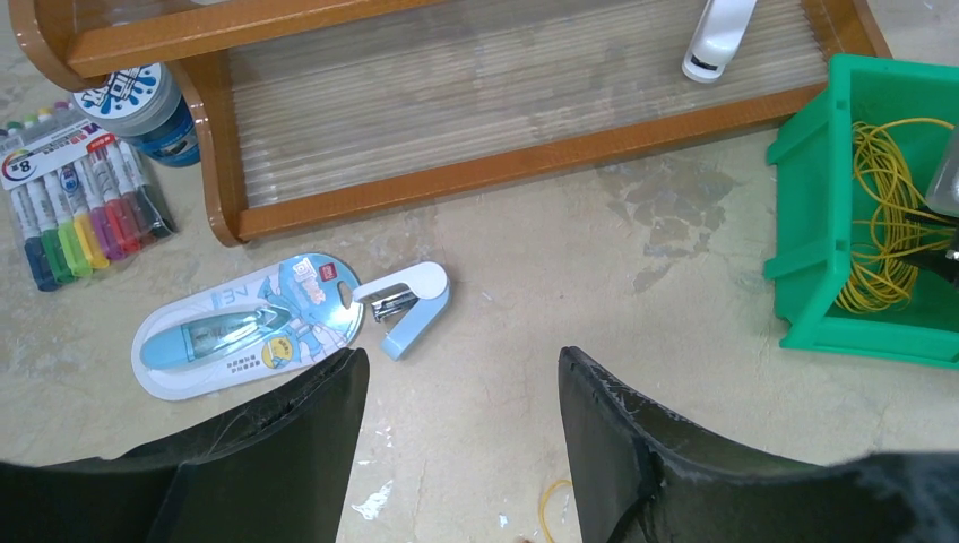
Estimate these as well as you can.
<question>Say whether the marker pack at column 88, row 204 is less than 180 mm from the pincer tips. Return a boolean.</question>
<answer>false</answer>
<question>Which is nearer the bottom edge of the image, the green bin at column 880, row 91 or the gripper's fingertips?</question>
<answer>The gripper's fingertips are nearer the bottom of the image than the green bin at column 880, row 91.</answer>
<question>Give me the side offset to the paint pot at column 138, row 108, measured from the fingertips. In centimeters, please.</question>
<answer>For the paint pot at column 138, row 108: 21.7 cm to the left.</answer>
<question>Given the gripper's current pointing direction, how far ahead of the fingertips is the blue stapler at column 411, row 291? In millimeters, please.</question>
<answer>Looks like 133 mm.</answer>
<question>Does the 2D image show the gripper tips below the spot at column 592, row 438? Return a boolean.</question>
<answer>False.</answer>
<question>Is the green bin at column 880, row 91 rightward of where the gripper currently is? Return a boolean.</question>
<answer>true</answer>
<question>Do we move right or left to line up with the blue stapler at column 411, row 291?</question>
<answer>I'd say left.</answer>
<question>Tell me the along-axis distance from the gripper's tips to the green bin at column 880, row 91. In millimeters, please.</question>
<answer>216 mm along the approach axis.</answer>
